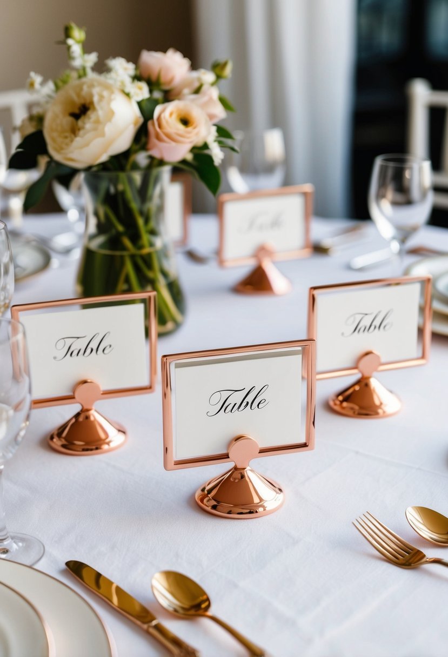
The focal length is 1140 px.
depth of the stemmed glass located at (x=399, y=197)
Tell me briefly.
That's 130cm.
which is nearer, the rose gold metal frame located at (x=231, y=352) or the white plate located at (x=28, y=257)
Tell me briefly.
The closer one is the rose gold metal frame.
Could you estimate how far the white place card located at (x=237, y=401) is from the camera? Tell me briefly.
The camera is 98cm from the white place card located at (x=237, y=401).
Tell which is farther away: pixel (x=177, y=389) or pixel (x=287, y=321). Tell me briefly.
Pixel (x=287, y=321) sits farther back.
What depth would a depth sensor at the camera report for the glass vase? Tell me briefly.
I'd say 124cm.
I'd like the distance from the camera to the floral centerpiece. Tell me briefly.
The camera is 120cm from the floral centerpiece.
